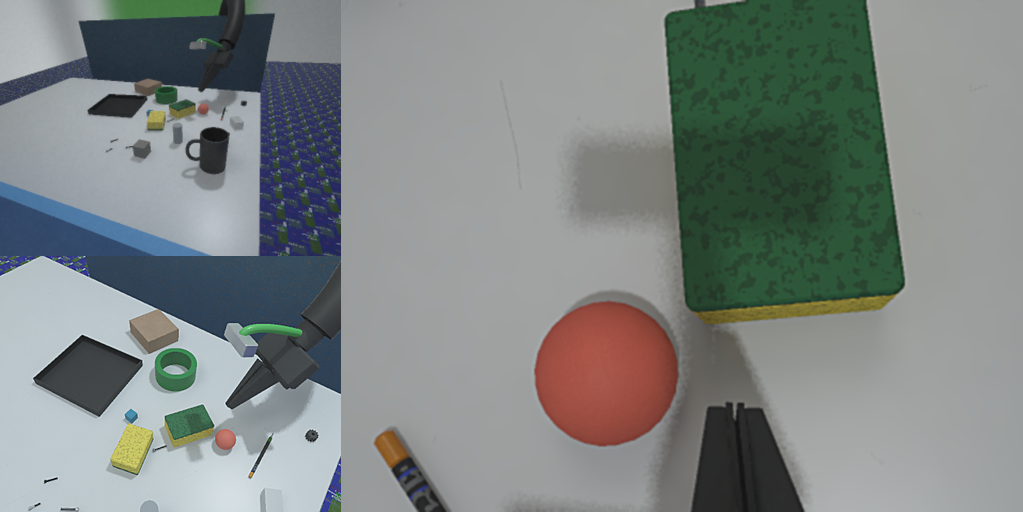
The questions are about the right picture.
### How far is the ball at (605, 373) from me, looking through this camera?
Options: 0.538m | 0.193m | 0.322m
0.193m

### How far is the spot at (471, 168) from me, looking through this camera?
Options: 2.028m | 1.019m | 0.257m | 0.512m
0.257m

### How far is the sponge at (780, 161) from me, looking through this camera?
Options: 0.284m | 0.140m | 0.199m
0.199m

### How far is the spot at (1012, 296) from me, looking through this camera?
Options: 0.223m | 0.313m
0.223m

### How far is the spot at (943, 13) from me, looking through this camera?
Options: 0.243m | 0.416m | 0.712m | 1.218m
0.243m

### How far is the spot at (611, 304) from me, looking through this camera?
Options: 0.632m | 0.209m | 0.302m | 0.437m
0.209m

